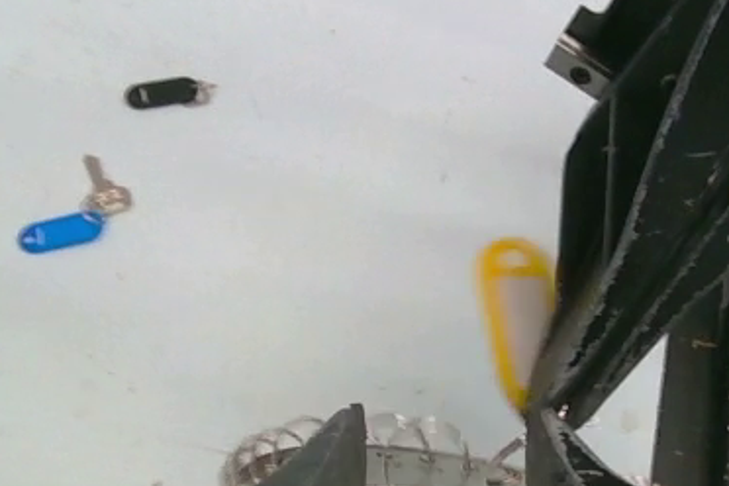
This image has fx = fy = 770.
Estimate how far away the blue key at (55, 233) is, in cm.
42.9
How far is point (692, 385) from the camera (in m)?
0.47
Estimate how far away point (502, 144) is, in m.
0.54
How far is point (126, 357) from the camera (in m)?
0.42
